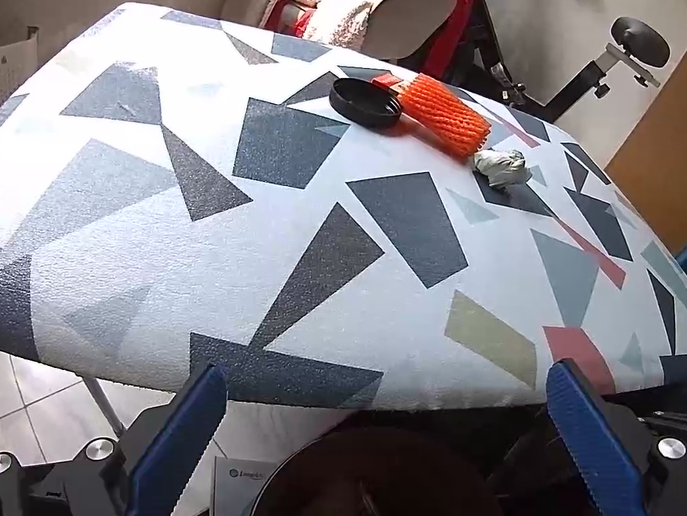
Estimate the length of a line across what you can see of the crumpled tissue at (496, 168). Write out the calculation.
Physical span ≈ 6.8 cm
Edge pixels: (473, 167), (530, 171)
Span in the image = √((530 − 473)² + (171 − 167)²) = 57 px
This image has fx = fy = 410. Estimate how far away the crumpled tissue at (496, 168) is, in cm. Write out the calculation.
Depth = focal length × physical span / span in the image = 410 × 6.8 / 57 = 48.9 cm
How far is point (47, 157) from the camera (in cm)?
24.8
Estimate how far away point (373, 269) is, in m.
0.309
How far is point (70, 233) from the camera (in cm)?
22.0
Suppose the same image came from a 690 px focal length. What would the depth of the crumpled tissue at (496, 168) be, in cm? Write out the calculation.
Depth = focal length × physical span / span in the image = 690 × 6.8 / 57 = 82.3 cm
